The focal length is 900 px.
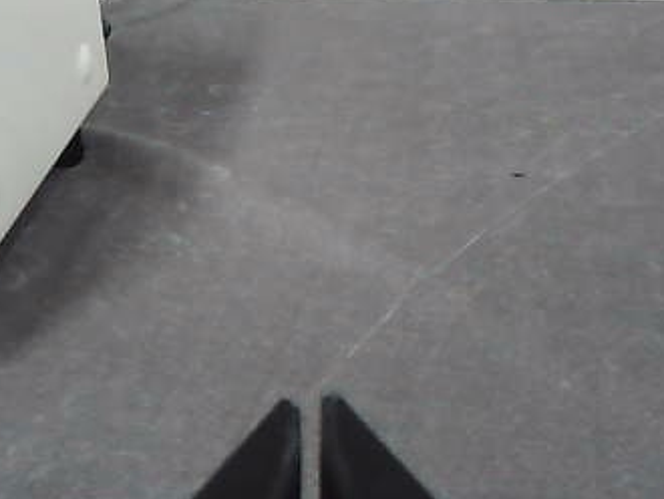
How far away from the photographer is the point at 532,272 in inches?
14.89

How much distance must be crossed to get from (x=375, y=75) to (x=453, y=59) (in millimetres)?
59

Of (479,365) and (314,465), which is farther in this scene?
(479,365)

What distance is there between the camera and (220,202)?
16.62 inches

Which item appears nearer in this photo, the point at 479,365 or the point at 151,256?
the point at 479,365

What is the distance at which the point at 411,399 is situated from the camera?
313 millimetres

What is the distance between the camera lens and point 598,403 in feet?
1.027

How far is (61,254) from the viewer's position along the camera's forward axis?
383mm

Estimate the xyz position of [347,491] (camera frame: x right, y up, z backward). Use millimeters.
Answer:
(2, -25, -95)

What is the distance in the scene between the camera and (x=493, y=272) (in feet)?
1.239

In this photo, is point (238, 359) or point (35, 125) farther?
point (35, 125)

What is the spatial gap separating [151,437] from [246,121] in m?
0.240

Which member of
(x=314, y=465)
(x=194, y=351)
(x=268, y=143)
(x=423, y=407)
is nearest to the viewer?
(x=314, y=465)

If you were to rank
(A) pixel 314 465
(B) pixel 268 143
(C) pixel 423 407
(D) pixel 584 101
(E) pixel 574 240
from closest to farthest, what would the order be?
1. (A) pixel 314 465
2. (C) pixel 423 407
3. (E) pixel 574 240
4. (B) pixel 268 143
5. (D) pixel 584 101

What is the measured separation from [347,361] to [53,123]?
16.8 cm

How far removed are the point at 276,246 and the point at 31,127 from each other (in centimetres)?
11.3

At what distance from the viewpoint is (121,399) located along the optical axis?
310 mm

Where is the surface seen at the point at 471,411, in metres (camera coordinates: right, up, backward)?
(0.047, -0.054, -0.309)

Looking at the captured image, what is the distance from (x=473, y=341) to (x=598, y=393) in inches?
1.87

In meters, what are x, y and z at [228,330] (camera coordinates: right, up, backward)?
(-0.039, -0.031, -0.342)

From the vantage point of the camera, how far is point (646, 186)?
0.442 metres

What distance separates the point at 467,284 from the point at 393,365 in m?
0.061

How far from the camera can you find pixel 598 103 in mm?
524
